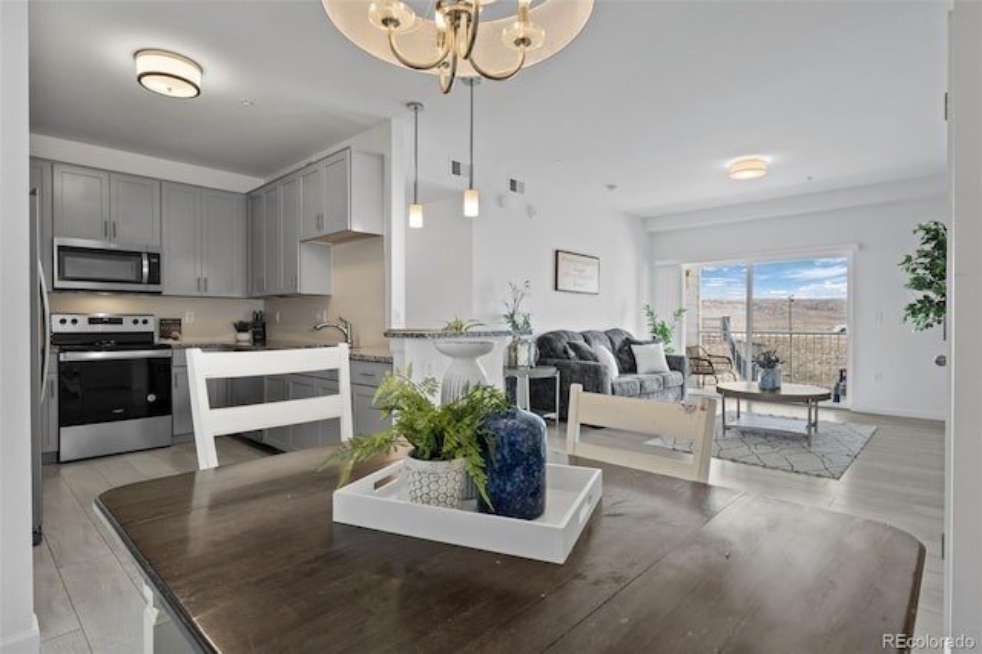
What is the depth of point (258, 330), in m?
5.37
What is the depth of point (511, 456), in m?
0.86
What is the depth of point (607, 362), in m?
5.50
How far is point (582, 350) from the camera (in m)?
5.48
